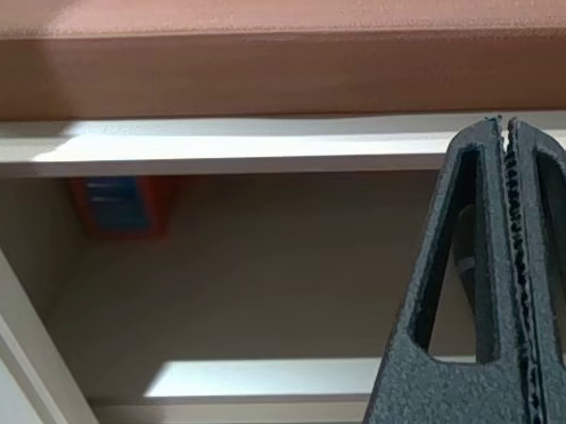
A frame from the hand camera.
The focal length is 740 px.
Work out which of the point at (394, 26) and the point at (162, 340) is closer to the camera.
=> That would be the point at (394, 26).
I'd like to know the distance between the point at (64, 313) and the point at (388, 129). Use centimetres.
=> Roughly 59.3 cm.
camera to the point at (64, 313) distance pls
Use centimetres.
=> I'd say 104.3 cm.
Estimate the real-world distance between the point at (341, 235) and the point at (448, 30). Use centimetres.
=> approx 50.6 cm
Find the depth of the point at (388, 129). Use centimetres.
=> Somewhere near 63.0 cm.
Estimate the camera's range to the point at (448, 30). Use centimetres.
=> Depth: 58.7 cm.
